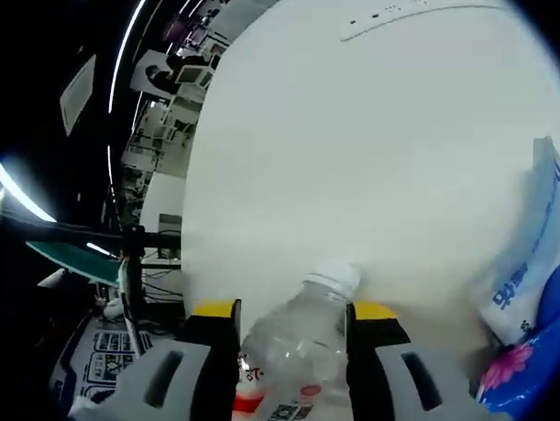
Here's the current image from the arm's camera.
Question: Need depth of point x=191, y=80 from the camera. Use cm.
Answer: 204.8

Question: what's the real distance point x=288, y=268 to point x=327, y=127
Use cm.
Answer: 13.2

Question: Would you say point x=331, y=101 or point x=209, y=313 is farther from the camera?
Answer: point x=331, y=101

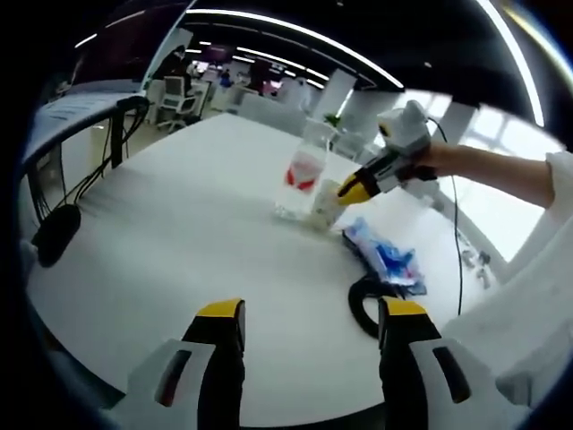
Question: Need depth of the bottle seen at x=302, y=181 from the camera. Use cm.
Answer: 30.2

Question: what's the real distance point x=330, y=239 to the bottle seen at x=302, y=181
Use cm.
Answer: 12.4

Question: Would you say the blue packet seen at x=385, y=255 or the round white table seen at x=180, y=233 is farther from the camera?
Answer: blue packet

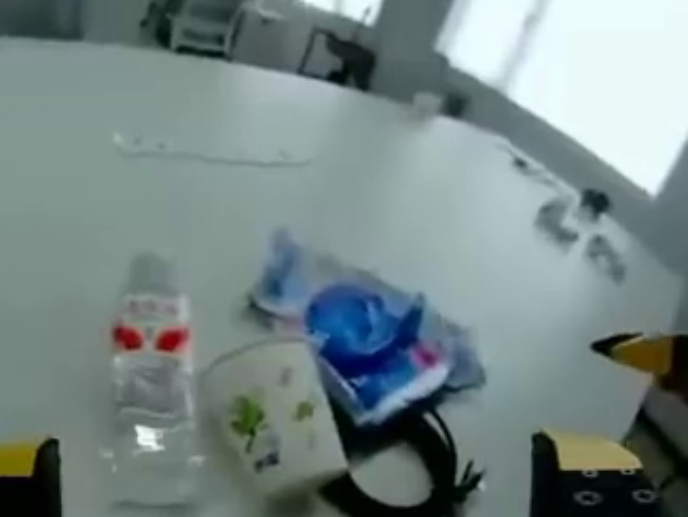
Question: Need depth of the blue snack bag seen at x=373, y=337 from the camera. Use cm.
Answer: 33.0

Question: what's the real distance point x=540, y=83 to the paper cup seen at x=274, y=414
Use cm.
Answer: 274.8

Question: Would you say the thin white strip seen at x=206, y=151 or the paper cup seen at x=274, y=414 is farther from the camera?
Answer: thin white strip

